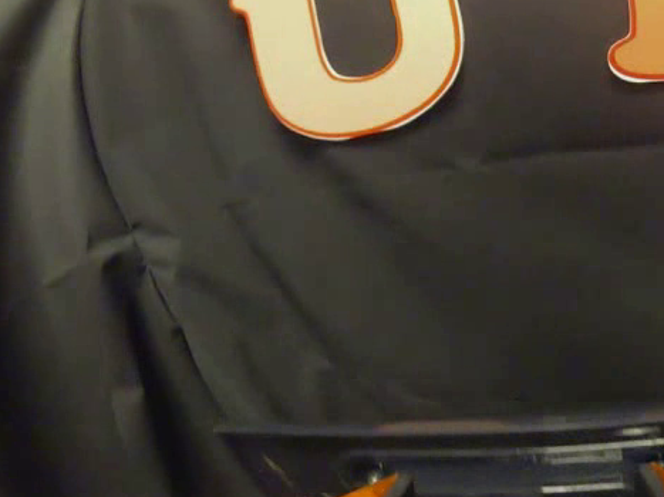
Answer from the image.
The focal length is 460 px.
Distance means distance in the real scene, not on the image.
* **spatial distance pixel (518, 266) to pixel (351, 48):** 373 mm
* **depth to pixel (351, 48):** 519 mm
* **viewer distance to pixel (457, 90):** 474 mm
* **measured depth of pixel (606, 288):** 461 mm
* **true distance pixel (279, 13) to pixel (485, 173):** 387 mm
